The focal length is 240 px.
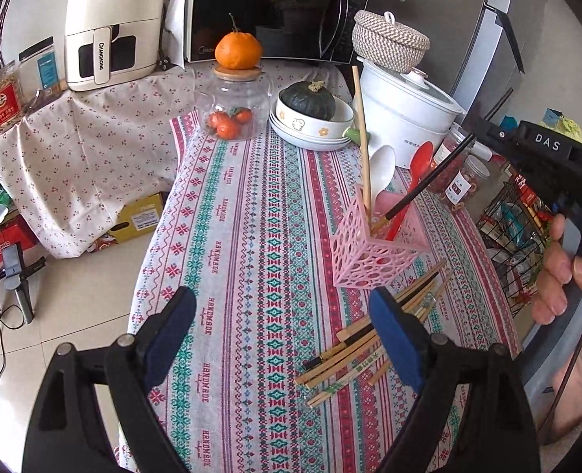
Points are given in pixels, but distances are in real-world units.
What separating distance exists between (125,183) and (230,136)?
315 millimetres

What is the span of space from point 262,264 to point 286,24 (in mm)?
508

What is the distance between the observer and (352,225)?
24.9 cm

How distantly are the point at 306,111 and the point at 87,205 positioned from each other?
0.508m

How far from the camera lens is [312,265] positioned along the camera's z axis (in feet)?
0.949

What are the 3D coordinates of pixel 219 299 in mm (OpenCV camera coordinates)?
(-75, 67, 241)

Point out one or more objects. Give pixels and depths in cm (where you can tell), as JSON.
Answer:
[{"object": "bamboo chopstick", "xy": [363, 135], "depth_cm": 18.8}, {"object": "pink perforated holder", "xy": [374, 253], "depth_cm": 21.9}, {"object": "white pot", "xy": [405, 108], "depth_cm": 34.6}, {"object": "red spoon", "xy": [417, 171], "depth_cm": 23.4}, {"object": "glass jar", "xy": [233, 108]}, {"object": "dark squash", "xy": [312, 111], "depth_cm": 36.9}]

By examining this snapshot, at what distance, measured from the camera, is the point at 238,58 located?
0.301m

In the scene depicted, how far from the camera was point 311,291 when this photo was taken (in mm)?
270

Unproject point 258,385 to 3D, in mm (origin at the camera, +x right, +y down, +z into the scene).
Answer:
(-29, 142, 197)

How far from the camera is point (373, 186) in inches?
9.22

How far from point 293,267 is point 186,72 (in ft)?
1.512

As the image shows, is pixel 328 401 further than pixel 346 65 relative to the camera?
No

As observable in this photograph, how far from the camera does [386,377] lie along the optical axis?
21.9 cm

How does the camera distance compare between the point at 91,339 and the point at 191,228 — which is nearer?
the point at 191,228

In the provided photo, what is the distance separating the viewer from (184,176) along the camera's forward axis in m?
0.328

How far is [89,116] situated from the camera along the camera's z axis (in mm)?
325

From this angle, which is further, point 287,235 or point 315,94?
point 315,94
